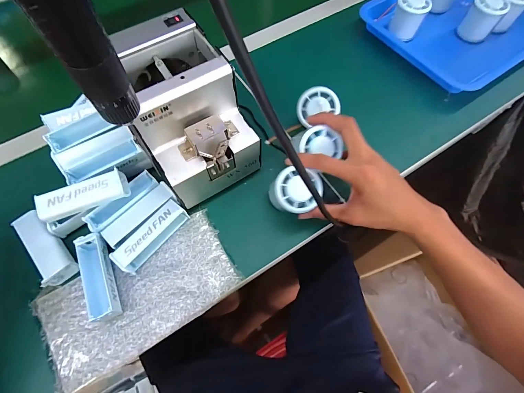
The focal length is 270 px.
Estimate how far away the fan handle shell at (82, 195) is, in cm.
34.6
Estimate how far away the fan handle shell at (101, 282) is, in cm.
32.9
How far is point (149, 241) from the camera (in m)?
0.341
